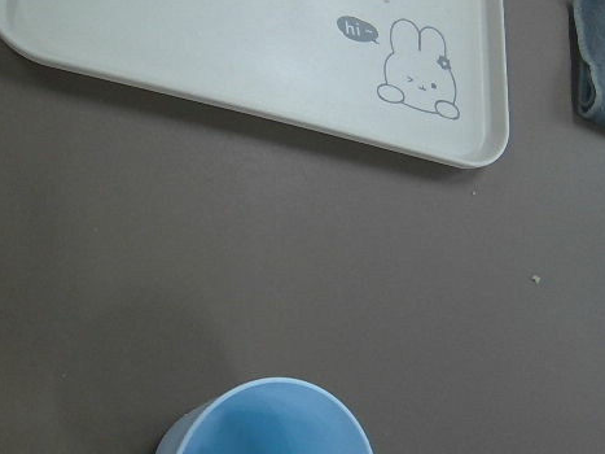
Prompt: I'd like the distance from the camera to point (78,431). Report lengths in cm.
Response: Its depth is about 25.0cm.

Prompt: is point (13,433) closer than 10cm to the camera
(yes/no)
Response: No.

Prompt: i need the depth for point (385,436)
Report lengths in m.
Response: 0.311m, roughly.

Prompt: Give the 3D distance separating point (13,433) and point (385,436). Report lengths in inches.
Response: My estimate is 7.0in.

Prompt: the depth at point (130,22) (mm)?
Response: About 312mm from the camera.

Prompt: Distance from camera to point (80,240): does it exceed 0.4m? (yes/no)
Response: No.

